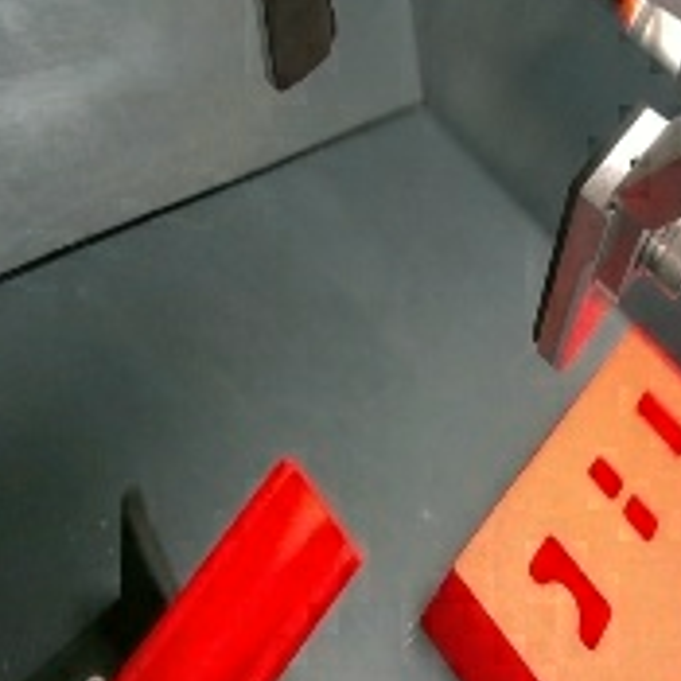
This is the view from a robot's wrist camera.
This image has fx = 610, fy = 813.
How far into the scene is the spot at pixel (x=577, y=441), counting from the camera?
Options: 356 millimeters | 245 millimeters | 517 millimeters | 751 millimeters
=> 356 millimeters
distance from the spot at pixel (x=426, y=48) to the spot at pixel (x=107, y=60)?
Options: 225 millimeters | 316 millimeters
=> 316 millimeters
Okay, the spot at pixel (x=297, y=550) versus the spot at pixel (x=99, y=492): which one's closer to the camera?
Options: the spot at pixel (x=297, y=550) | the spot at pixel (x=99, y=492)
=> the spot at pixel (x=297, y=550)
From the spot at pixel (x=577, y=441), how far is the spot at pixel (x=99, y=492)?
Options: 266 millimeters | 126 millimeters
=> 266 millimeters
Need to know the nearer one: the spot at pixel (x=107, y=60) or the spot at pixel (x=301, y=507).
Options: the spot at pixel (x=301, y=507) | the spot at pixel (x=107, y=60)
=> the spot at pixel (x=301, y=507)
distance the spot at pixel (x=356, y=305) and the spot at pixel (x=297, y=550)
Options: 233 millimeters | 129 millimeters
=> 233 millimeters
